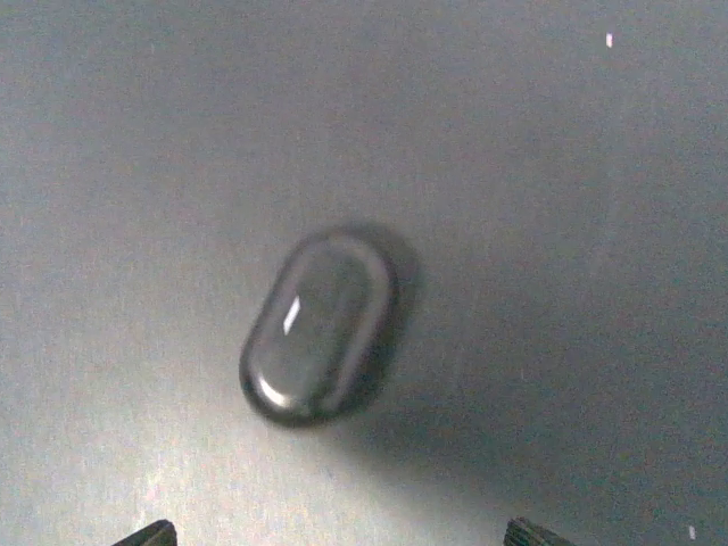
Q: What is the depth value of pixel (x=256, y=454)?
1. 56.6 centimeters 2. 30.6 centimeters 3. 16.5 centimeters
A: 3. 16.5 centimeters
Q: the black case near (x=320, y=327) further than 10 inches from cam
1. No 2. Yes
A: 1. No
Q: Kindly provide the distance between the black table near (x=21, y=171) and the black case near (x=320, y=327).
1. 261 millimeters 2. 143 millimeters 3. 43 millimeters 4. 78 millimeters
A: 2. 143 millimeters
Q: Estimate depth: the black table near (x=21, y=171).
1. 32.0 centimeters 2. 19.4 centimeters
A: 2. 19.4 centimeters
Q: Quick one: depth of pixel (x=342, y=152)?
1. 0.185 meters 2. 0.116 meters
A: 1. 0.185 meters
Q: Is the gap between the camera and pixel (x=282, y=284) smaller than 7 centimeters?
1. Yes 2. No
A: 2. No
